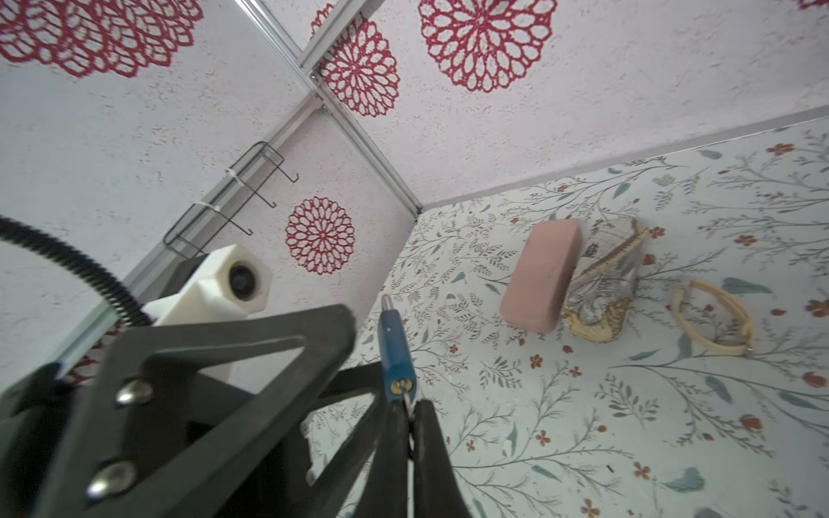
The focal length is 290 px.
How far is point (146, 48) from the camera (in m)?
0.488
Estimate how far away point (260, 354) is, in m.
0.093
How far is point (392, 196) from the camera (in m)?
0.830
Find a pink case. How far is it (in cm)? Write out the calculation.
Position in the image: (533, 297)
Endpoints: (523, 328), (560, 220)
Size in pixels = √((560 - 523)² + (328 - 220)²) = 114 px
Actual size ≈ 16.4 cm
Depth = focal length · actual size / size in pixels = 290 · 16.4 / 114 = 41.7 cm
